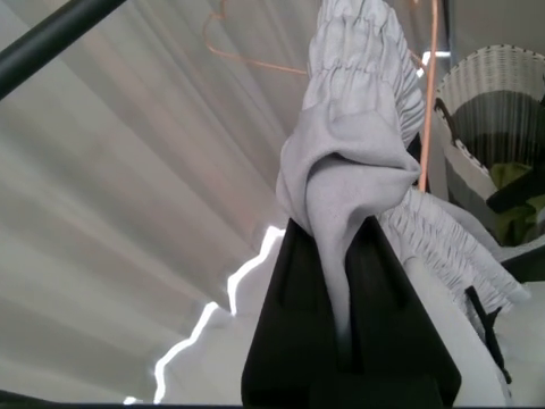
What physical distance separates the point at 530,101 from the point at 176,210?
114.7 centimetres

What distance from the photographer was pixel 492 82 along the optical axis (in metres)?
1.107

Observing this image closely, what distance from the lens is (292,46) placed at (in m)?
1.270

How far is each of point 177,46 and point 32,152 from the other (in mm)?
458

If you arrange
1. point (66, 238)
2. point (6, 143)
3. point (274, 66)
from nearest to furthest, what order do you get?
point (6, 143) < point (66, 238) < point (274, 66)

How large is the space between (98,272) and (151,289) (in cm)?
20.1

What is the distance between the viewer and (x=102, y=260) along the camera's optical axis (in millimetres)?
1121

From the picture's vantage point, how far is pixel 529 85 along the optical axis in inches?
40.39

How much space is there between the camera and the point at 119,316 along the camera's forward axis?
1.226 m

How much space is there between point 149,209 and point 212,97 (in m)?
0.398

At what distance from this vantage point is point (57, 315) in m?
1.091

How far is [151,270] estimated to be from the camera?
124.1cm

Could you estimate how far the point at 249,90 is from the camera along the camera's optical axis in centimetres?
121.0

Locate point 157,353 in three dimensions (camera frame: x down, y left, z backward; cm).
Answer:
(55.5, 42.5, -139.2)

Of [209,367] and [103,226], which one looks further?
[209,367]

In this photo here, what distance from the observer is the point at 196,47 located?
1.064m

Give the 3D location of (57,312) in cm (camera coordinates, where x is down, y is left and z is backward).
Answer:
(31.1, 61.4, -108.8)

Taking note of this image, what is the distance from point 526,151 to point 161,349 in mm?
1464

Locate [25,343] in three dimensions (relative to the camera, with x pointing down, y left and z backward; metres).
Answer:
(0.384, 0.678, -1.050)

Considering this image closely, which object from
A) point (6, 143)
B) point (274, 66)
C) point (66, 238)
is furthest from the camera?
point (274, 66)

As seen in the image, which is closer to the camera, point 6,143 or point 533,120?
point 6,143

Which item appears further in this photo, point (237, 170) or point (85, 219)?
point (237, 170)

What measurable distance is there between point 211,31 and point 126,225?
24.39 inches
